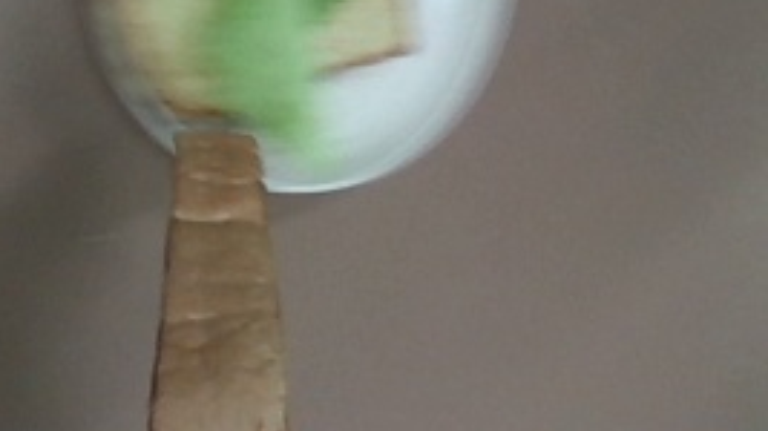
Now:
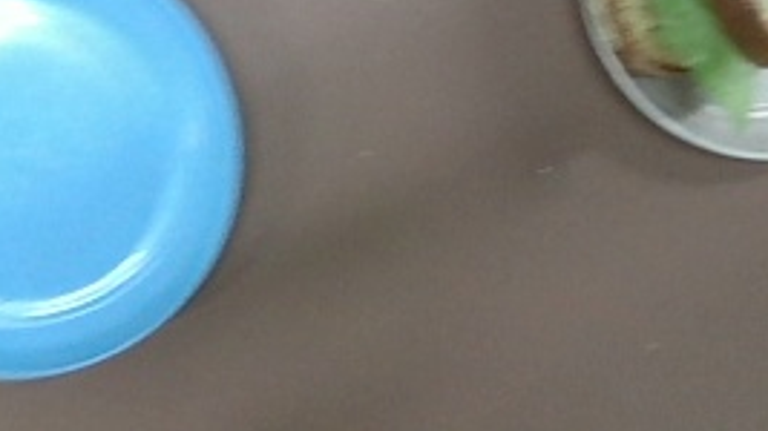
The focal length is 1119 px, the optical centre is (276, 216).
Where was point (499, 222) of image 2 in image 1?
[56, 303]
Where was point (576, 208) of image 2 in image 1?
[139, 271]
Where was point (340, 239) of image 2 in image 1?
out of view
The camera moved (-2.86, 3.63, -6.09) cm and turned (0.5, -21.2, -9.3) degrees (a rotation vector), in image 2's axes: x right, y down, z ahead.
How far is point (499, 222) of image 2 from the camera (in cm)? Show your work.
In image 1: (56, 303)
Lens distortion: small
With the camera's turn undone = (56, 303) rotated by (-0.5, 21.2, 9.3) degrees = (461, 310)
Disparity in y = 310 − 222 = 88 px
Pixels from centre = 310 − 216 = 94 px
Depth = (focal length × move down − pixels from centre × move ahead) ÷ disparity = (1119 × 3.63 − 94 × (-6.09)) ÷ 88 = (4061.97 − (-572.46)) ÷ 88 = 4634.43 ÷ 88 = 52.7 cm
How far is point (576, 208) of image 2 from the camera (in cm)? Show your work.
In image 1: (139, 271)
Lens distortion: small
With the camera's turn undone = (139, 271) rotated by (-0.5, 21.2, 9.3) degrees = (549, 293)
Disparity in y = 293 − 208 = 85 px
Pixels from centre = 293 − 216 = 77 px
Depth = (focal length × move down − pixels from centre × move ahead) ÷ disparity = (1119 × 3.63 − 77 × (-6.09)) ÷ 85 = (4061.97 − (-468.93)) ÷ 85 = 4530.9 ÷ 85 = 53.3 cm
